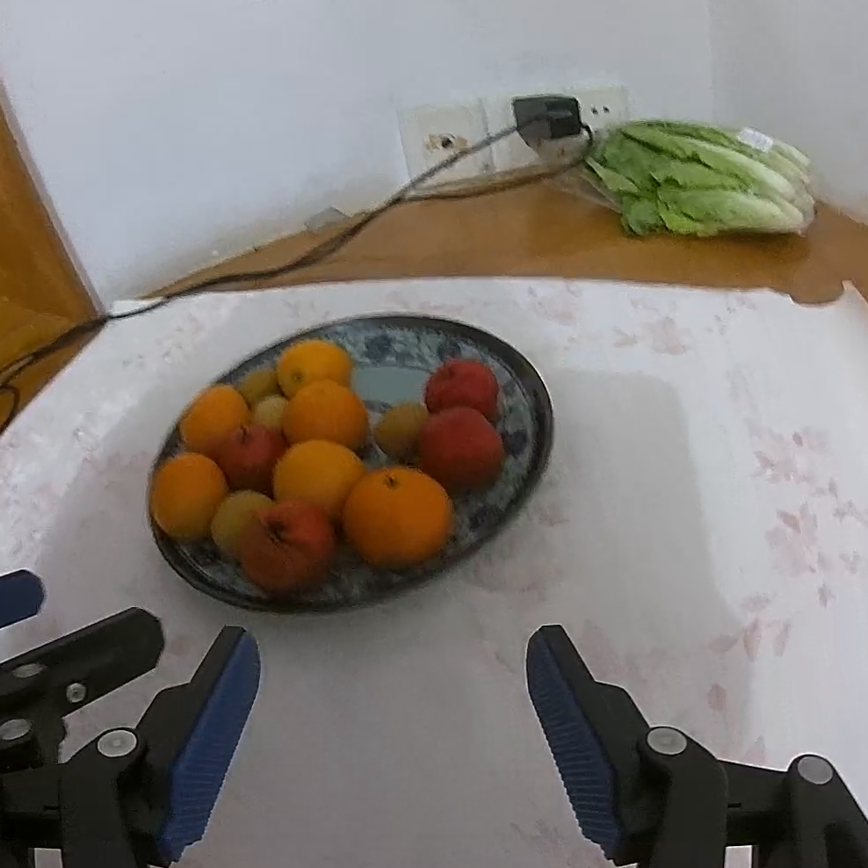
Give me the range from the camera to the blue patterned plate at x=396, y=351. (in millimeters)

272 millimeters

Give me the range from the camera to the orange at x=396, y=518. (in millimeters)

169 millimeters

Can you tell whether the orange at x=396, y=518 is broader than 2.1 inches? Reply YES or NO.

NO

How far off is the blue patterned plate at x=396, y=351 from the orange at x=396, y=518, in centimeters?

13.1 centimeters

